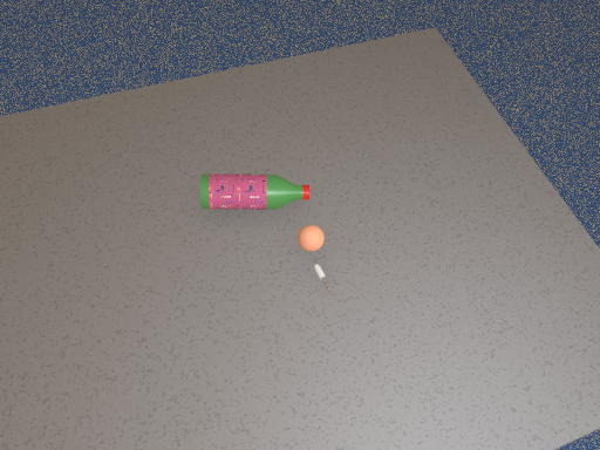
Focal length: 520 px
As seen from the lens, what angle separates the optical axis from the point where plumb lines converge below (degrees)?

31°

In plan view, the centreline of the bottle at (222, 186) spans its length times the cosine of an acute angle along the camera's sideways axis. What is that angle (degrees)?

2°

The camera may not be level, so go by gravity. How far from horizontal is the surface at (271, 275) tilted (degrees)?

0°

